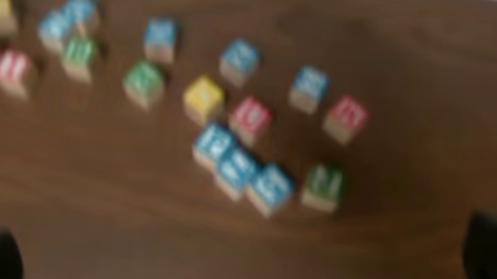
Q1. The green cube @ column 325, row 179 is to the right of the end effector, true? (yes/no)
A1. Yes

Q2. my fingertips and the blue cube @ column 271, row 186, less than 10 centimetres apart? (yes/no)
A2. No

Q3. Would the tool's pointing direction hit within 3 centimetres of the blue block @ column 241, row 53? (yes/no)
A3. No

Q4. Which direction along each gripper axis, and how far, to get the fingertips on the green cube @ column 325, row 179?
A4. 8.5 centimetres right, 16.5 centimetres down, 26.2 centimetres forward

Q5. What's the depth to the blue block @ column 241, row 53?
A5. About 47.0 centimetres

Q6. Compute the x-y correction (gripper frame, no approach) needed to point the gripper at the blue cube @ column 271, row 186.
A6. 3.6 centimetres right, 16.8 centimetres down

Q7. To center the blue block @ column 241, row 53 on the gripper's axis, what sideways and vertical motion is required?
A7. 1.0 centimetres right, 8.2 centimetres down

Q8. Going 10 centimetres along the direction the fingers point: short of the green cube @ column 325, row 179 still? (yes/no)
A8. Yes

